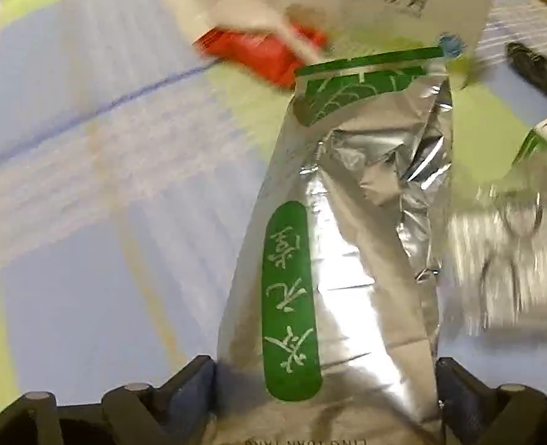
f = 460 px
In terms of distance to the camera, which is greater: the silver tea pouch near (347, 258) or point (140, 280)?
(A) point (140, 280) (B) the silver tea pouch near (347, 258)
A
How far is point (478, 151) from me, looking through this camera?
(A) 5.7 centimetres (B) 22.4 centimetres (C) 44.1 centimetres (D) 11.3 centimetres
B
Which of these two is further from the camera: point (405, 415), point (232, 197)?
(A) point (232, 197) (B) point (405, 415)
A
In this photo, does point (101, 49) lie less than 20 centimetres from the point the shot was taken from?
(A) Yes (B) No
B
